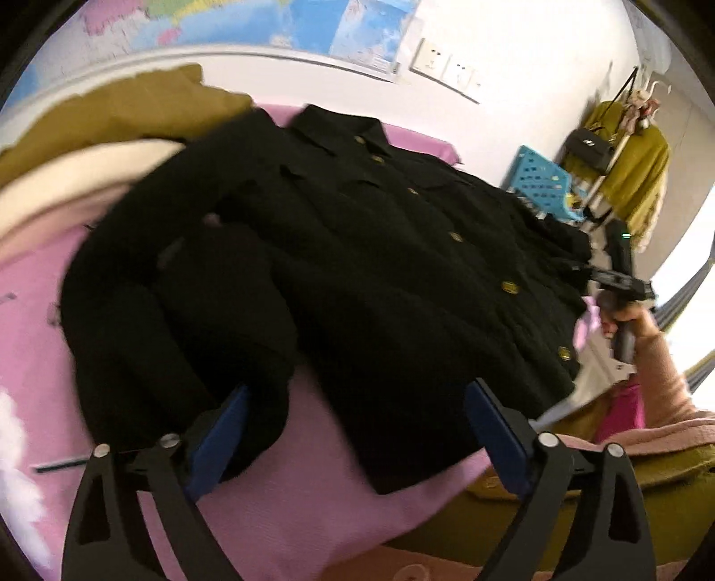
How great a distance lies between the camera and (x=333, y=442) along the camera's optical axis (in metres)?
0.126

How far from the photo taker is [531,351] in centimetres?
17.3

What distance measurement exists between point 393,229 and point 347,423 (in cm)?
15.9

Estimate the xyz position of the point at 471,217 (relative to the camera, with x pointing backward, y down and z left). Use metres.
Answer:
(-0.307, -0.110, -0.145)

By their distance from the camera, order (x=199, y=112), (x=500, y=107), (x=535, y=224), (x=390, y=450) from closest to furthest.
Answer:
1. (x=390, y=450)
2. (x=199, y=112)
3. (x=535, y=224)
4. (x=500, y=107)

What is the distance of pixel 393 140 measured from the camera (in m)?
0.525

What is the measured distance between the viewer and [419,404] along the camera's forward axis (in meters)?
0.135

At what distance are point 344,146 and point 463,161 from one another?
19.69 inches

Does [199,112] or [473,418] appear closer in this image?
[473,418]

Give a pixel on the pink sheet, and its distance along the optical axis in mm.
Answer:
(313,492), 107 mm

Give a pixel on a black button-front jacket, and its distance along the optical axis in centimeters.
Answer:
[366,250], 20.3 centimeters

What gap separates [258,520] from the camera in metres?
0.090

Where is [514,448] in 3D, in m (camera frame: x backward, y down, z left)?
(-0.065, 0.044, -0.049)

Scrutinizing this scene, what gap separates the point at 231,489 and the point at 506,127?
97.4 cm

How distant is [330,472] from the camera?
4.57 inches

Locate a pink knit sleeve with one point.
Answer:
(670,393)

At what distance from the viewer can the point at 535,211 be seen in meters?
0.761

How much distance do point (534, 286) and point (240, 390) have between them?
285 mm

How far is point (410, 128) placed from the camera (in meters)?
0.528

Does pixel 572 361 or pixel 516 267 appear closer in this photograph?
pixel 572 361

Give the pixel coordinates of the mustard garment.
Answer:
(116,112)
